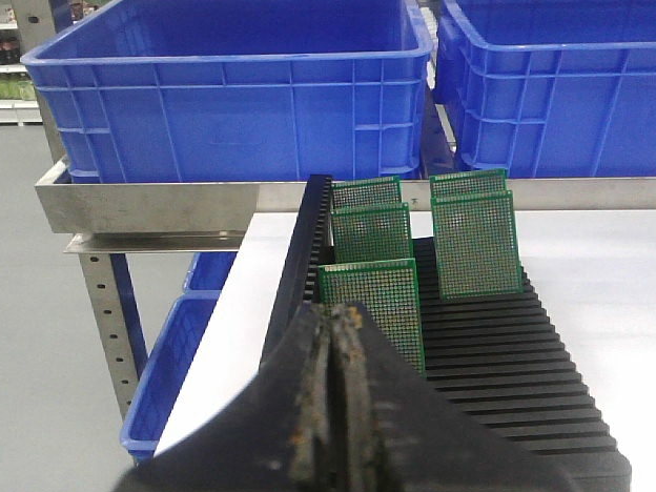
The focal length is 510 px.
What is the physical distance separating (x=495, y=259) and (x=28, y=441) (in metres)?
1.32

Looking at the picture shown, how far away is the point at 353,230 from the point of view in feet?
1.28

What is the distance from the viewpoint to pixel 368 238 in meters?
0.39

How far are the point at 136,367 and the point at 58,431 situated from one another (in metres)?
0.57

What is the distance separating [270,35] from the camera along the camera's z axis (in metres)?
0.78

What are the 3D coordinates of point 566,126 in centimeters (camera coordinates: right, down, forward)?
(25.2, -12.6, 54.3)

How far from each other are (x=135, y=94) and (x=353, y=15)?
0.38m

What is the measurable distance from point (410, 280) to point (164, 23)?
665 mm

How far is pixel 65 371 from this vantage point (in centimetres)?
148.7

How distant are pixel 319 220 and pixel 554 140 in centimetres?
32.2

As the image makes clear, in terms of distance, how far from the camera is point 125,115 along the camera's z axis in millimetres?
551

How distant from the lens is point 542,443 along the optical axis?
0.886 ft

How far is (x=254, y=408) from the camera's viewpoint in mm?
77

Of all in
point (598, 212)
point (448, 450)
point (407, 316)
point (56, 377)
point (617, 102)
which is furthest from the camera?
point (56, 377)

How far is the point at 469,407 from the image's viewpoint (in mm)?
296

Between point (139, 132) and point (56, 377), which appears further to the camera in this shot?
point (56, 377)

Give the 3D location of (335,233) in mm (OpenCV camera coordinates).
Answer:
(6, -9, 393)

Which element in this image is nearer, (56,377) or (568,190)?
(568,190)

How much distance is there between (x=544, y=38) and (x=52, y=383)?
4.762ft

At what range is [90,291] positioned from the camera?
83.0 cm

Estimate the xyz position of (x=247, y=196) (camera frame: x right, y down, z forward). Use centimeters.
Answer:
(-9.4, -5.8, 59.8)

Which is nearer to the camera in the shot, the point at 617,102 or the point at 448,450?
the point at 448,450

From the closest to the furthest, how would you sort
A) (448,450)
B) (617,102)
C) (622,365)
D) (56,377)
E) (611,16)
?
(448,450) < (622,365) < (617,102) < (611,16) < (56,377)
